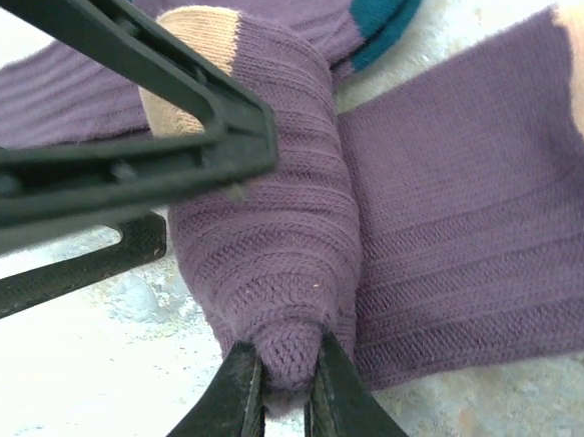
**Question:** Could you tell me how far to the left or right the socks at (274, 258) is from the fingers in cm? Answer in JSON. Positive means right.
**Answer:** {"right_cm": -0.3}

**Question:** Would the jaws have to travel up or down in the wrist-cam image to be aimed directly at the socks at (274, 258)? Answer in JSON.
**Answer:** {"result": "up"}

